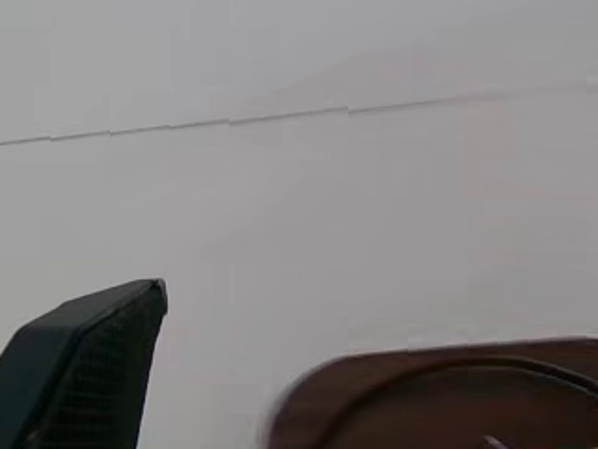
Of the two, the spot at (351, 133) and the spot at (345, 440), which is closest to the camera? the spot at (345, 440)
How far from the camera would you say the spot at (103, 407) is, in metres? around 0.077 m
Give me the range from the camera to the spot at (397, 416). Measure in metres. around 0.165 m
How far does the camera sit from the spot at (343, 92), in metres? around 0.264 m
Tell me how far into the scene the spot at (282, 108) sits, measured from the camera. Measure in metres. around 0.260 m
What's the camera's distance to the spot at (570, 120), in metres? around 0.244 m
